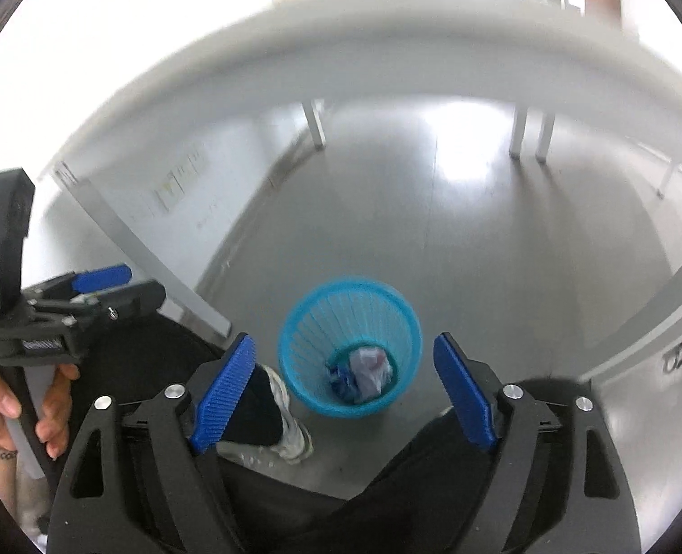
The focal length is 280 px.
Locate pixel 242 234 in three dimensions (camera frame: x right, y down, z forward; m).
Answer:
(-0.396, -0.169, 1.063)

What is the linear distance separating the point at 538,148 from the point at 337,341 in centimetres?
125.3

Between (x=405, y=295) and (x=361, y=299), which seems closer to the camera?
(x=361, y=299)

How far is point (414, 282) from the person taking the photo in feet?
2.619

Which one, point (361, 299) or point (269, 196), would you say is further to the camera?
point (269, 196)

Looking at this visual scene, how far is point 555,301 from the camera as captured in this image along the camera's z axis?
2.118ft

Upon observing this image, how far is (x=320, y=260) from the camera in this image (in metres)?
0.919

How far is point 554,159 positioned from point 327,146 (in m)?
1.212

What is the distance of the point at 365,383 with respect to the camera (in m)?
0.588

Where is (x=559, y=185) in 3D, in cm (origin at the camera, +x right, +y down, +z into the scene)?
(95.9, -39.0, 88.8)

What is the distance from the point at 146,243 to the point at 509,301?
3.482 feet

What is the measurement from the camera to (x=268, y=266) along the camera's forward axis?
3.124 ft

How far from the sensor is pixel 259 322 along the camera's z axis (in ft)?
2.717

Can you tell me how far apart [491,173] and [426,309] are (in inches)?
28.36

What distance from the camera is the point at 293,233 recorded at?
1.019m

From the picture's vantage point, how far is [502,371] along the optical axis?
59.2cm

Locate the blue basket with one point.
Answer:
[351,346]

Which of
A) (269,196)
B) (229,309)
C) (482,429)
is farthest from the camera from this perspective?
(269,196)
